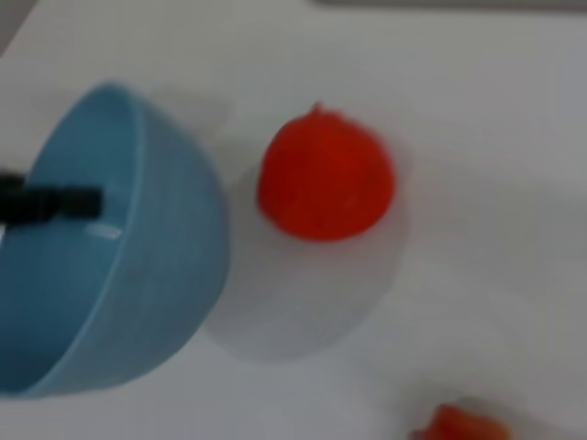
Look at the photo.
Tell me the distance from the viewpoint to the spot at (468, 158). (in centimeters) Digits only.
33.3

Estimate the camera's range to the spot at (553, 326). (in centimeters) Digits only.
27.3

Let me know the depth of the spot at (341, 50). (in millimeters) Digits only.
418

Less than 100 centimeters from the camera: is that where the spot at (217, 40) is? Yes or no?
Yes

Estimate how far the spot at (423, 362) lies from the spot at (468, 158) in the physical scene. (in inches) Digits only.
4.9

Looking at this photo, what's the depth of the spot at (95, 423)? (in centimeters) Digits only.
37.2

